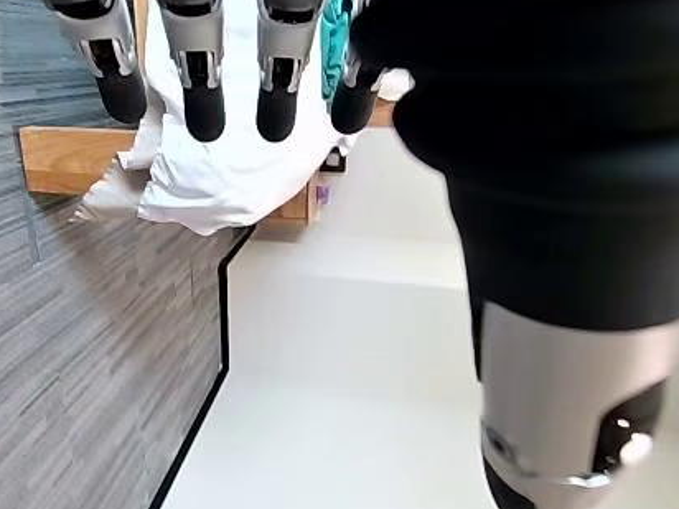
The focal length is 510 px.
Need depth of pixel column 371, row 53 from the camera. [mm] 75
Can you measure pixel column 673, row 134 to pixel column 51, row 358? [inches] 47.6
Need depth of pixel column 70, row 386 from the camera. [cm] 113.1
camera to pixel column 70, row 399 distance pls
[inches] 44.8
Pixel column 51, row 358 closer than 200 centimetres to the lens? Yep.
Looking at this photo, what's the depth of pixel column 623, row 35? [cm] 5.6
